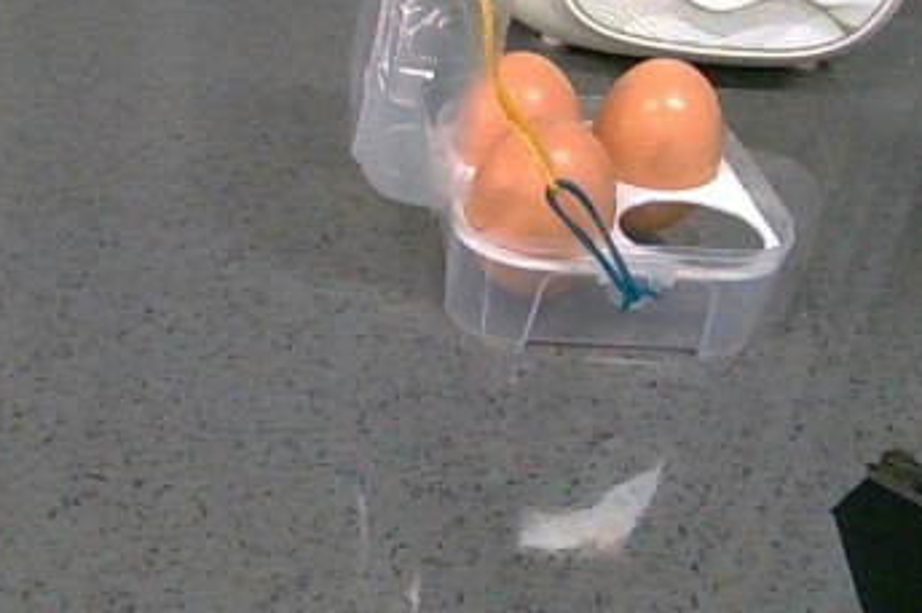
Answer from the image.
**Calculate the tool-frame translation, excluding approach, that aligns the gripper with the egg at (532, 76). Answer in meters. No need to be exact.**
0.06 m right, 0.05 m down

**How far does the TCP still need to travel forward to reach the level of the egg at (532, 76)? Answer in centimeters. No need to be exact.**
about 24 cm

